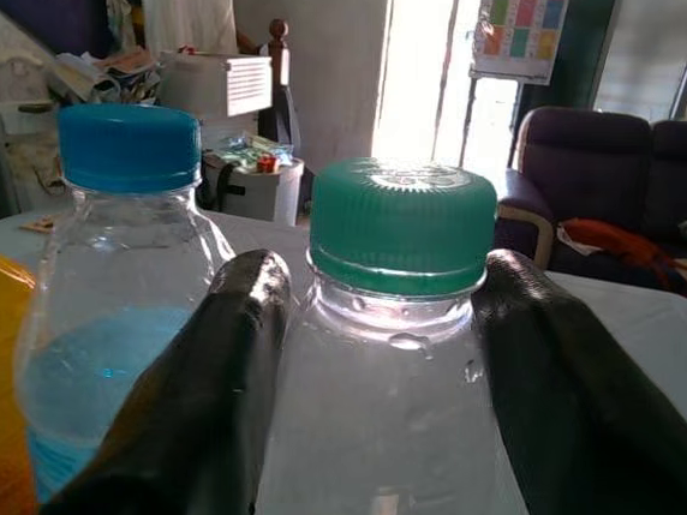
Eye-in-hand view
From point x=458, y=497, how far is the blue cap at x=130, y=151 in metres? No need to be exact. Leave out the unit.
=> 0.11
In this picture, how far from the camera is the blue cap at x=130, y=151 in metres? No need to be exact. Leave out the unit.
=> 0.12
How far is point x=340, y=196 from where the picture was taken in metres? No need to be exact. Leave out the unit.
=> 0.08
Give the depth of the green cap at x=402, y=223 relative to the camera. In metres, please. No need to be exact. Leave out the unit.
=> 0.08
What's the camera's distance to point x=135, y=214 in metres? No need to be exact. Leave out the unit.
=> 0.13
From the camera, how far is point x=83, y=157 in metres? No need to be exact. Leave out the unit.
=> 0.12
